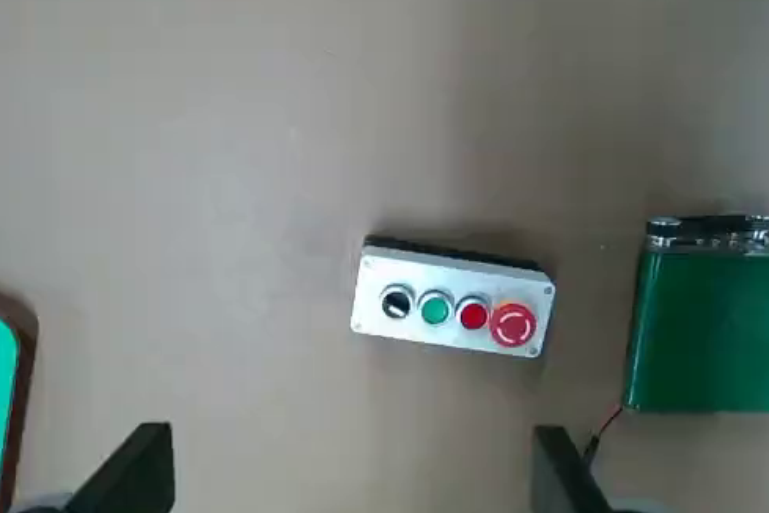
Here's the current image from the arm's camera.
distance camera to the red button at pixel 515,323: 51.0 cm
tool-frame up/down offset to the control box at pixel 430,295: down: 4.5 cm
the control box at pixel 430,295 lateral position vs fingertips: right: 3.7 cm
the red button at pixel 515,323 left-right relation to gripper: right
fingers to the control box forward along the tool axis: 36.1 cm
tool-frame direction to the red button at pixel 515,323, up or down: down
